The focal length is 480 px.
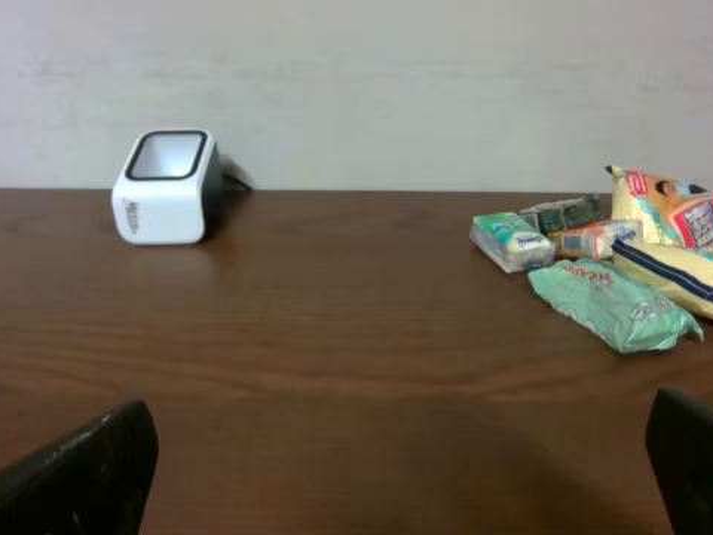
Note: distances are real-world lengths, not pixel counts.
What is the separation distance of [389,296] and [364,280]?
0.034 meters

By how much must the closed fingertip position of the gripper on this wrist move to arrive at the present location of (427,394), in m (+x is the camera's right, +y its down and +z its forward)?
(0.041, 0.051, 0.228)

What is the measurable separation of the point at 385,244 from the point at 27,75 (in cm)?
46.6

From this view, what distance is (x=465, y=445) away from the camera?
0.938ft

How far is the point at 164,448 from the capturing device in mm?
300

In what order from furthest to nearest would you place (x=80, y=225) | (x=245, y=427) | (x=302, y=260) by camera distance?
(x=80, y=225) > (x=302, y=260) > (x=245, y=427)

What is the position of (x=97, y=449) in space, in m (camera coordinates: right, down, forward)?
(-0.041, 0.029, 0.080)

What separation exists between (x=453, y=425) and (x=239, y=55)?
0.464 meters

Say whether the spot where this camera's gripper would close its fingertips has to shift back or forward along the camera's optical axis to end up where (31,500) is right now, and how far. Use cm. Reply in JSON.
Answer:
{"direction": "back", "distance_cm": 2.7}

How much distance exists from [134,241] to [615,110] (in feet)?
1.807

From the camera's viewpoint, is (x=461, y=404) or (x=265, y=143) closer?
(x=461, y=404)

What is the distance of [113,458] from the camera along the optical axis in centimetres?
8.2

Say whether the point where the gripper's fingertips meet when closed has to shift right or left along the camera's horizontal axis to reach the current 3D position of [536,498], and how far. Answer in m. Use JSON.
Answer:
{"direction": "right", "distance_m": 0.091}

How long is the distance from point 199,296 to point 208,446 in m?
0.169

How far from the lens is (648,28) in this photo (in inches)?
19.47

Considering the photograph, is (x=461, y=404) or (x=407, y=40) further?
(x=407, y=40)

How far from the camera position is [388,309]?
0.405 m

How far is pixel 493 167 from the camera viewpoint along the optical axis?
58.7cm

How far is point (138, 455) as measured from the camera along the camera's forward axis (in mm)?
90

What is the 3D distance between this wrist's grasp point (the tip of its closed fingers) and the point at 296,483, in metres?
0.203

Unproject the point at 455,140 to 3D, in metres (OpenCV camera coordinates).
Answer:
(0.121, -0.154, 0.575)

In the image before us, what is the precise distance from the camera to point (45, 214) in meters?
0.599

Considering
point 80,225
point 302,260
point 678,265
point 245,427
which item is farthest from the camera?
point 80,225

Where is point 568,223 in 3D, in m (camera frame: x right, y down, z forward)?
(0.209, -0.043, 0.458)

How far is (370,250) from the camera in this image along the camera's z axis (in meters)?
0.491

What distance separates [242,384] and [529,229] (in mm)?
290

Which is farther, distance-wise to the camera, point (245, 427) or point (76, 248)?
point (76, 248)
